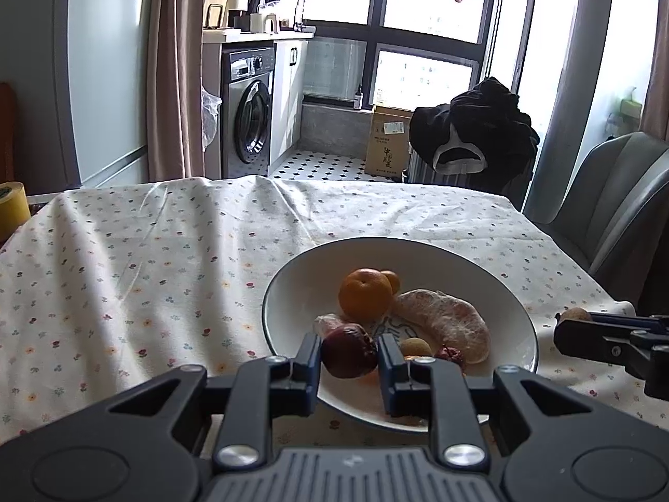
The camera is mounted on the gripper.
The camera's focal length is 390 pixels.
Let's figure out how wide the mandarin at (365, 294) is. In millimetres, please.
Maybe 42 mm.
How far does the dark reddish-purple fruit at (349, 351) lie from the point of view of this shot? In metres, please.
Estimated at 0.13 m.
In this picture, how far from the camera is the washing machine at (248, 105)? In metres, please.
Approximately 1.72 m.
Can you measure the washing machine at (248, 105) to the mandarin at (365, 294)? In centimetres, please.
~168 cm
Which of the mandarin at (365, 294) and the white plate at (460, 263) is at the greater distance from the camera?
Farther: the white plate
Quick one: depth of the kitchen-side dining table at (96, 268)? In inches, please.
Approximately 12 in.
